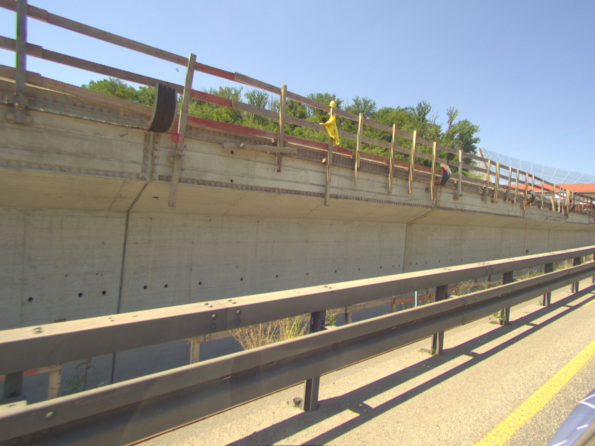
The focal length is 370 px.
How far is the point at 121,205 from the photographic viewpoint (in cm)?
699

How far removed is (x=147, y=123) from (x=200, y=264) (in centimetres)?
332

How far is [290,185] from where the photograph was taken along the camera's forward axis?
8.62m

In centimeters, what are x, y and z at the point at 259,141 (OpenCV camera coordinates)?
(-84, -171, 802)

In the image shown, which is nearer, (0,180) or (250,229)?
(0,180)

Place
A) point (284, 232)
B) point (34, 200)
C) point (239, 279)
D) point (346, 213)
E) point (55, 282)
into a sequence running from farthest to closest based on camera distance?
point (346, 213), point (284, 232), point (239, 279), point (55, 282), point (34, 200)

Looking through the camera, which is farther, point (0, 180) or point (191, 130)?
point (191, 130)

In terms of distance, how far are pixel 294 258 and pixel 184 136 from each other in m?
4.71

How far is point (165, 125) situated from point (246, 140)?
6.43ft

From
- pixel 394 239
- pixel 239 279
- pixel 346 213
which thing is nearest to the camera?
pixel 239 279

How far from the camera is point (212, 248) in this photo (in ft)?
27.9

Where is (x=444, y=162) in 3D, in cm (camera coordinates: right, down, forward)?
(517, -205, 1294)

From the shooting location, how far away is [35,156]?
17.6 ft

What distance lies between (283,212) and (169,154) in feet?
12.0

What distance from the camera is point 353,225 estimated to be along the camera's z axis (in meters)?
11.8

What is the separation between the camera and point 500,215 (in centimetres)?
1751

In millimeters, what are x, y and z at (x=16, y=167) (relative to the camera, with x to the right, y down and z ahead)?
(-4018, -759, 5257)

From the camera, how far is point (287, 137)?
836 cm

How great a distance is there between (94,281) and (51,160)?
239cm

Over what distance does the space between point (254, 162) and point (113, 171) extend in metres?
2.85

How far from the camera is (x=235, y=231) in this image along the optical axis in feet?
29.2

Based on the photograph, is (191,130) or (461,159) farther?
(461,159)

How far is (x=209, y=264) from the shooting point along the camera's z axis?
27.8ft
